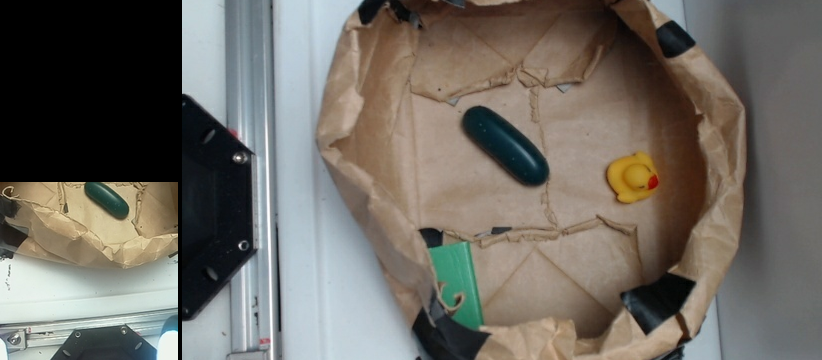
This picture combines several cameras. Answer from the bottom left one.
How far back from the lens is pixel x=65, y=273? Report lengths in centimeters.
28.2 centimeters.
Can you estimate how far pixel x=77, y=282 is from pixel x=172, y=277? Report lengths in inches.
5.1 inches.
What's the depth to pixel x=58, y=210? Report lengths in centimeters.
28.6 centimeters.
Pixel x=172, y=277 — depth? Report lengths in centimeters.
28.7 centimeters.
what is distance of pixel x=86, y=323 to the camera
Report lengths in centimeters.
28.1 centimeters.
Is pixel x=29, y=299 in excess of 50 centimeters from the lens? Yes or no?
No.
